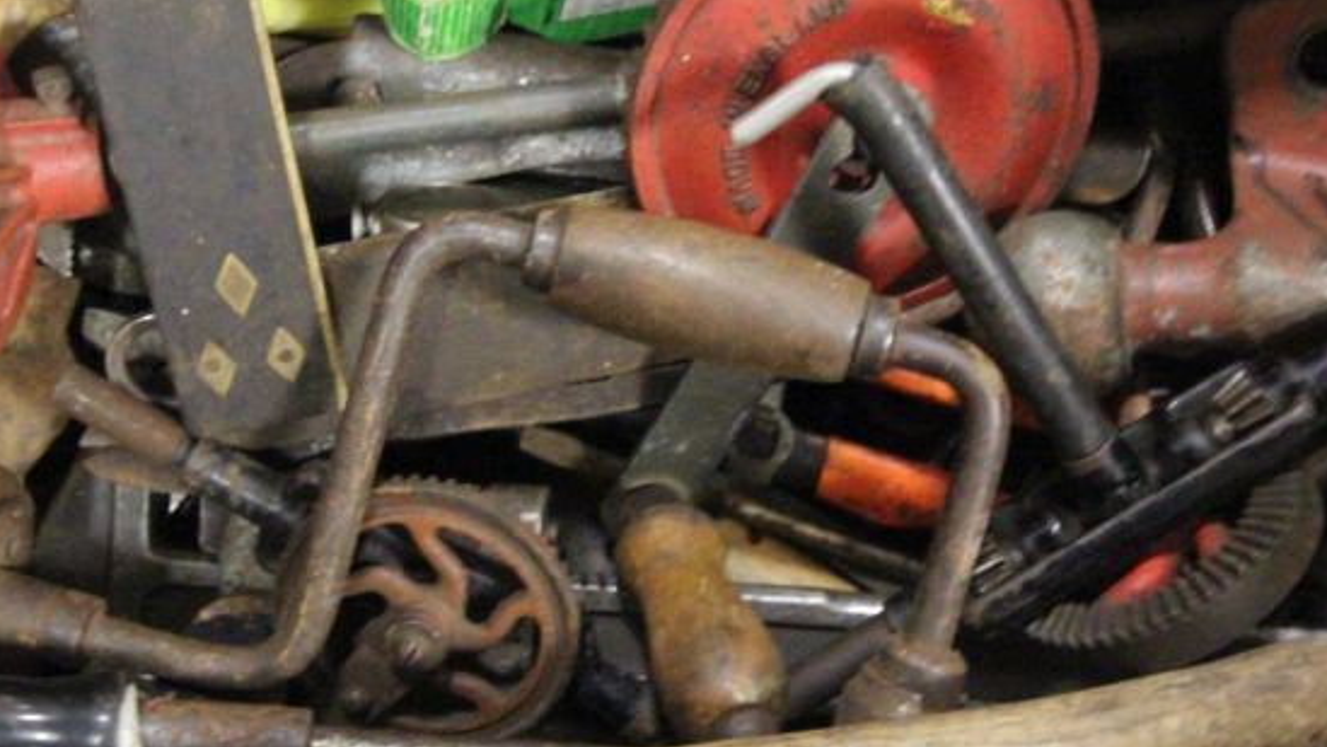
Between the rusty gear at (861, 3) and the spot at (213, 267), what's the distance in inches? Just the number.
7.3
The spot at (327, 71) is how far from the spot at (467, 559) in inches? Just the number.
5.7
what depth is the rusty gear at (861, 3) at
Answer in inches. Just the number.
18.8
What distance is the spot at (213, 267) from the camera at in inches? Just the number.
19.4
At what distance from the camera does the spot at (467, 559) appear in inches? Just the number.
19.5
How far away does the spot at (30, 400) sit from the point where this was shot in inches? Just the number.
20.5
